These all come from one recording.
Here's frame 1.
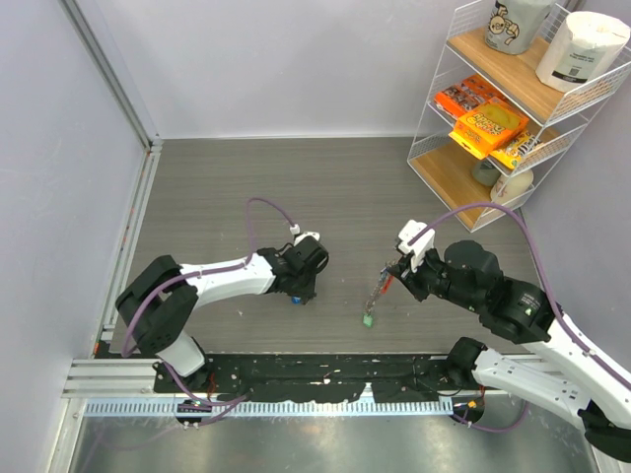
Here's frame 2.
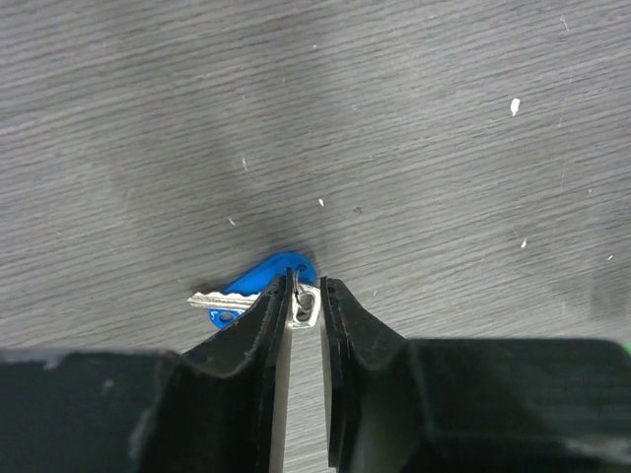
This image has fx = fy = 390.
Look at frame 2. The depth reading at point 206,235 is 146mm.
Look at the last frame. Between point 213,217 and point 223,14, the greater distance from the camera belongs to point 213,217.
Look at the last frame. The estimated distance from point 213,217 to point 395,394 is 115mm.
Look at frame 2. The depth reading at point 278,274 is 140mm.
